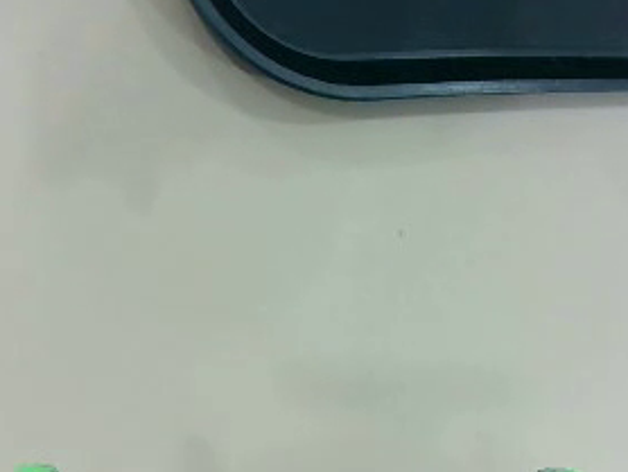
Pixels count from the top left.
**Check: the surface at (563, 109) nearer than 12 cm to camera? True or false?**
false

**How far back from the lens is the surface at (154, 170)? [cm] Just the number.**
25.5

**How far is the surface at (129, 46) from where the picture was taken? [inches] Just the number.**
9.9

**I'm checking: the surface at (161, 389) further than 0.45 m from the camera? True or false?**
false

